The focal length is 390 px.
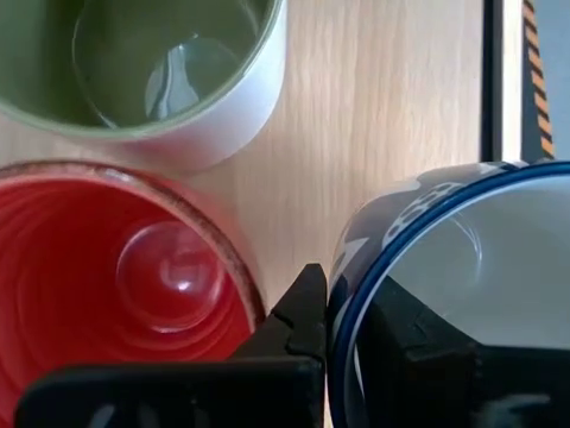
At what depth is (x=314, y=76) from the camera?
0.213m

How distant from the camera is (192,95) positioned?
0.205m

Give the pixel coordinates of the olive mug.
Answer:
(152,60)

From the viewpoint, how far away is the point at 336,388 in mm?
76

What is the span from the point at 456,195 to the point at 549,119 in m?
1.336

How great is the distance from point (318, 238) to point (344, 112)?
7.2 cm

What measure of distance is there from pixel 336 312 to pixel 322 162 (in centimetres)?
14.4

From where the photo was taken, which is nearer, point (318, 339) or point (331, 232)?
point (318, 339)

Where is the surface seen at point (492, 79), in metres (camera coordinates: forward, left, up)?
(0.218, -0.120, 0.078)

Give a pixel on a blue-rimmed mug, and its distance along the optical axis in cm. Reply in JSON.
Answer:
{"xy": [507, 299], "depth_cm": 12.5}

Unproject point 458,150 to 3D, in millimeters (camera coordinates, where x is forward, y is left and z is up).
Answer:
(217, -100, 36)

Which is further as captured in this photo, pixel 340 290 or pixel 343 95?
pixel 343 95

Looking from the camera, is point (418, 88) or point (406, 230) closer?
point (406, 230)

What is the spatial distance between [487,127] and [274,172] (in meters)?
0.126

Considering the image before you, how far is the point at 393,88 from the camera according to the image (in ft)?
0.699

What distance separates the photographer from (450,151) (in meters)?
0.216

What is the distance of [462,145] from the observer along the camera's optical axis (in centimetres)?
21.7

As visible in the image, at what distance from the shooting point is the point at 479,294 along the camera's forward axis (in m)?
0.129

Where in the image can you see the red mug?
(93, 285)

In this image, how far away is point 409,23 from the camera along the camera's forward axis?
0.703ft
